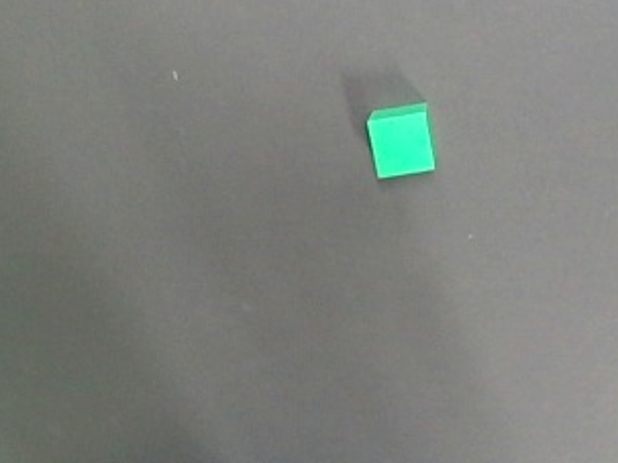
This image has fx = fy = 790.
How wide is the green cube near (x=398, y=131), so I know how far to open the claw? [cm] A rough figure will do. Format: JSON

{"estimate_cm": 4}

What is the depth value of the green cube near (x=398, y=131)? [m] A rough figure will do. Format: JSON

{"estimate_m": 0.47}

